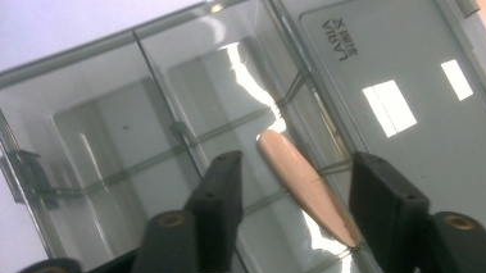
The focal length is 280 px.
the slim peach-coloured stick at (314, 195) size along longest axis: 8.1cm
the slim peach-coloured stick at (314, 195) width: 1.7cm
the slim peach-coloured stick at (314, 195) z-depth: 15.6cm
